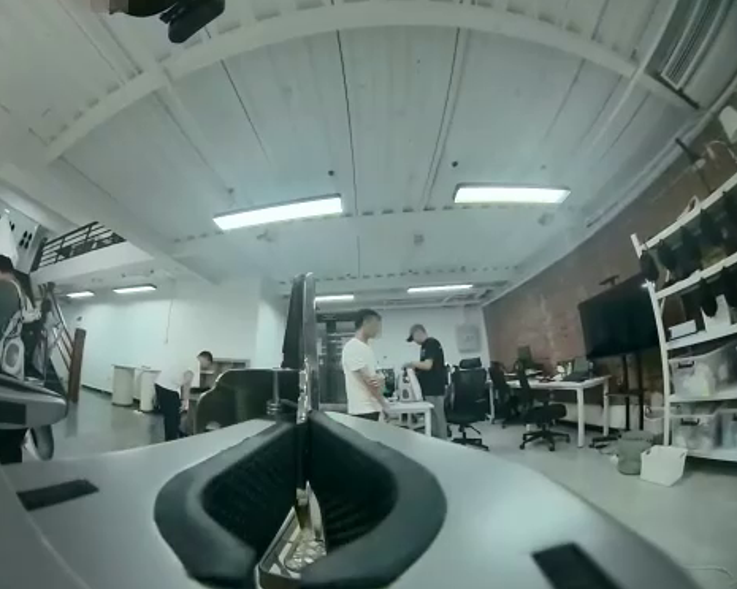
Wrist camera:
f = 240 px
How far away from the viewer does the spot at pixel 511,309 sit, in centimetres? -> 497.9 centimetres
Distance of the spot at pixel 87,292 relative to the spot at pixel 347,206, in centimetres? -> 626.1 centimetres
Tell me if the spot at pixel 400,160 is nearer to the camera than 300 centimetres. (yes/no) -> yes
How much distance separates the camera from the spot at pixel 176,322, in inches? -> 137.9 inches
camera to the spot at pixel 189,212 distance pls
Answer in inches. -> 85.9 inches
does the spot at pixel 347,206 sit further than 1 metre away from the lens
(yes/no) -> yes
